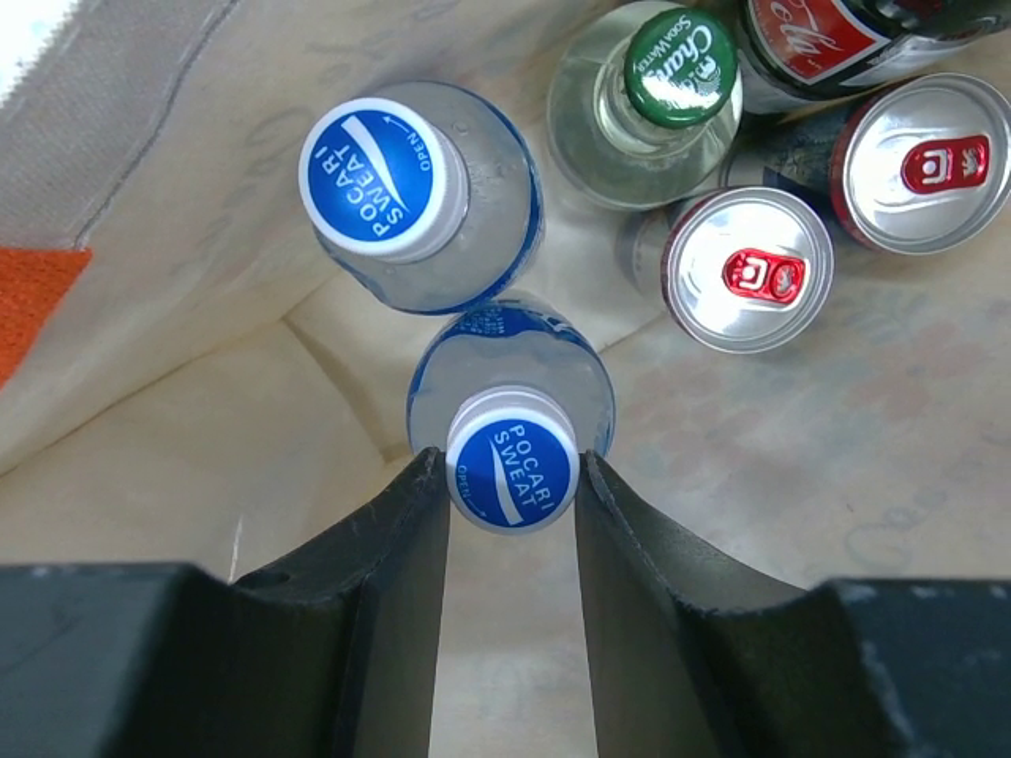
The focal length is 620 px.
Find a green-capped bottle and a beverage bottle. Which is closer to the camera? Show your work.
Green-capped bottle: pixel (676, 67), depth ≈ 14.8 cm
Beverage bottle: pixel (509, 371), depth ≈ 16.8 cm
Comparison: 14.8 < 16.8
Closer: green-capped bottle
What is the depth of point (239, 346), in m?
0.274
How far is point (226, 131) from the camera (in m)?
0.130
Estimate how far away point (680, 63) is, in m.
0.147
